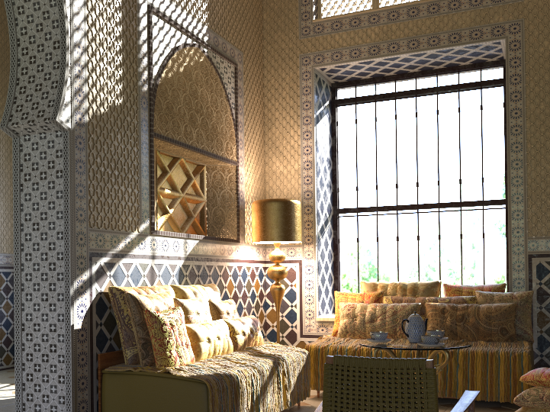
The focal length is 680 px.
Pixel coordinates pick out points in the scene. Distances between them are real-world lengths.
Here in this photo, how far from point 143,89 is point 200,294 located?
8.26ft

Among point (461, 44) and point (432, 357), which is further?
point (461, 44)

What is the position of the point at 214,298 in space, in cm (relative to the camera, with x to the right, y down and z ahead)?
(-77, 118, 853)

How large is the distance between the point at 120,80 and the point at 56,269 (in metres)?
2.26

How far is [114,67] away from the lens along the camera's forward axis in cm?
729

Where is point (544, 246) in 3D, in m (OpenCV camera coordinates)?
(3.68, 0.57, 9.50)

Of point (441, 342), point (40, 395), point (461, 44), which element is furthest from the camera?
point (461, 44)

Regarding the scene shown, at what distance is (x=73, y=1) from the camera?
6.72 meters

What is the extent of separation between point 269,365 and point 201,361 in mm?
839

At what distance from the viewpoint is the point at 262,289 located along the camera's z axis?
35.4 ft

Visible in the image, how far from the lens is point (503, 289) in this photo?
954 cm

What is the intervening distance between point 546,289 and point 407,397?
648 cm

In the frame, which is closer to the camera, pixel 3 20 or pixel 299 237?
pixel 299 237

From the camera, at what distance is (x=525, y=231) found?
31.5ft

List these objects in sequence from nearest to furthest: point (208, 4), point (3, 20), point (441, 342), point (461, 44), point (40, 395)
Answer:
point (40, 395)
point (441, 342)
point (208, 4)
point (461, 44)
point (3, 20)

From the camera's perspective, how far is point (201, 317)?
298 inches

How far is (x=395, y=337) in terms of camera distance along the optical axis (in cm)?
935

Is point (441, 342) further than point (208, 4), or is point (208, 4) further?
point (208, 4)

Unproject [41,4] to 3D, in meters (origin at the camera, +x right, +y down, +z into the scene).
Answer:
(-2.26, -1.95, 6.63)

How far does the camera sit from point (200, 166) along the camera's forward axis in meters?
9.61

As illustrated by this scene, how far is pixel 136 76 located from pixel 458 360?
5185 mm

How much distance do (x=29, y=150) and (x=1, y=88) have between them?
22.4 feet

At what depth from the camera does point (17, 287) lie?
6517 mm
